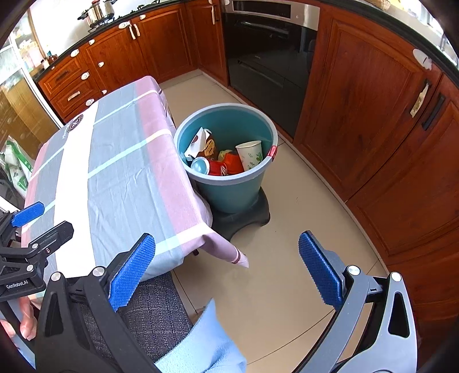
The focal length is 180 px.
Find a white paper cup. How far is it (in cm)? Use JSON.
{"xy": [249, 152], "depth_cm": 43.1}
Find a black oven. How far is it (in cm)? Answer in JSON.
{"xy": [270, 38], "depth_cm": 49.1}
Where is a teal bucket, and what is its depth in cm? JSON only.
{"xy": [233, 124], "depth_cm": 47.0}
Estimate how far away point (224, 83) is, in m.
1.046
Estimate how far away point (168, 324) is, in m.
0.206
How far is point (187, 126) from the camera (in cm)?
41.6
